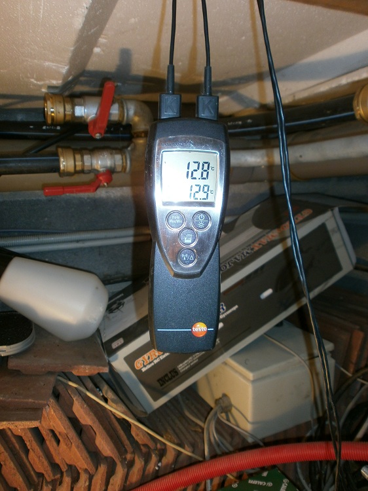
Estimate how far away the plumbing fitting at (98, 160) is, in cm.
68.0
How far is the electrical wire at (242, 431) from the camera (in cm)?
60.8
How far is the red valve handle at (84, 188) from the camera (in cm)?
68.0
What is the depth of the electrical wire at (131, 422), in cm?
60.5
